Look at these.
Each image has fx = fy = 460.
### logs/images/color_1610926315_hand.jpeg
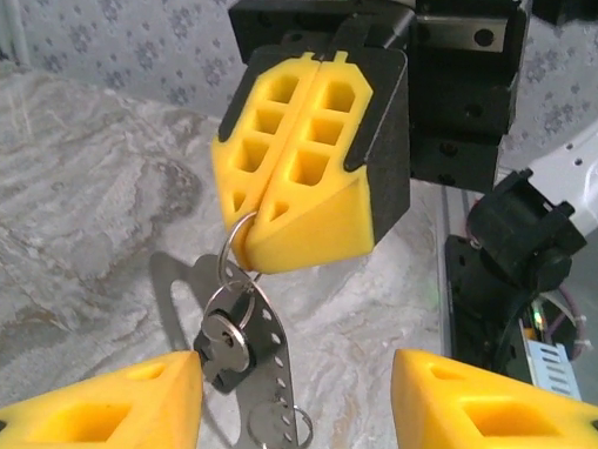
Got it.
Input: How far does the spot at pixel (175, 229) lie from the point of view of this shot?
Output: I'd say 49.4 cm.
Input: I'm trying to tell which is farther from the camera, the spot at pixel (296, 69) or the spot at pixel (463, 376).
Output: Looks like the spot at pixel (296, 69).
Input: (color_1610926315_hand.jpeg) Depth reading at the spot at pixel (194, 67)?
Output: The depth is 73.0 cm.
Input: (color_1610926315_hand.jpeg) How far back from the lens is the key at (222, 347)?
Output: About 12.8 cm from the camera.
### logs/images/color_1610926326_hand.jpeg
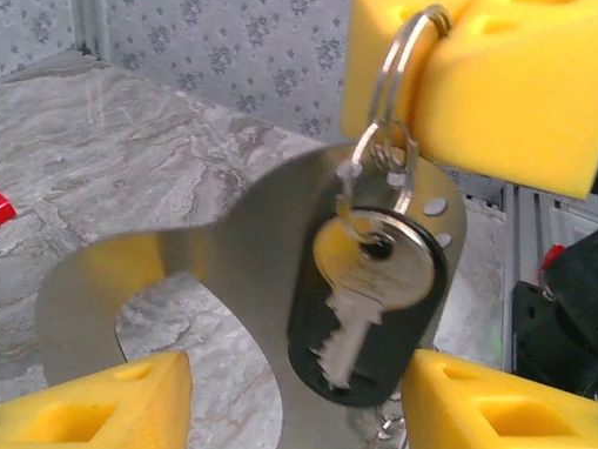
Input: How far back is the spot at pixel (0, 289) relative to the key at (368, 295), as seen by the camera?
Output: Roughly 30.2 cm.
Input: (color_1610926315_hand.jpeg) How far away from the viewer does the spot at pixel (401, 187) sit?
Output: 15.0 cm from the camera.
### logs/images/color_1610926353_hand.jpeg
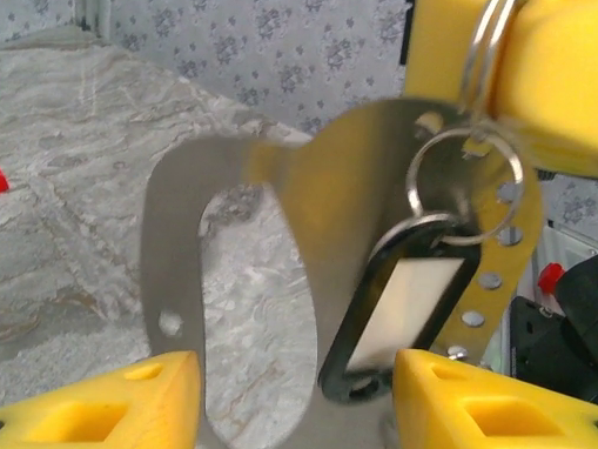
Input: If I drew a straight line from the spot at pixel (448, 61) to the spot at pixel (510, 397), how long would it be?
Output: Close to 5.6 cm.
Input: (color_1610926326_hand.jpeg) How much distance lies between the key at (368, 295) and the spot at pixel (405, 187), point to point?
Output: About 2.3 cm apart.
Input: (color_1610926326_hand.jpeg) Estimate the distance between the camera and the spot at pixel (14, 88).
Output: Depth: 61.8 cm.
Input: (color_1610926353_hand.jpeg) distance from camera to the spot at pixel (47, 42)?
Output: 63.6 cm or so.
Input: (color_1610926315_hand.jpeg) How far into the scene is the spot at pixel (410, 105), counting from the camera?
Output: It's about 16.3 cm away.
